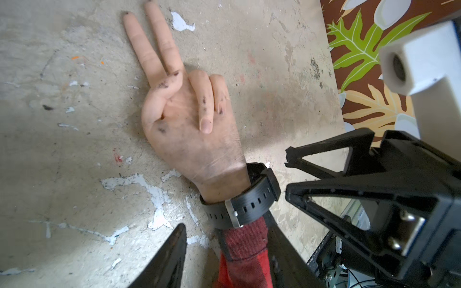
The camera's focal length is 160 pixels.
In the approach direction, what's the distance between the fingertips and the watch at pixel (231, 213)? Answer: 3 cm more.
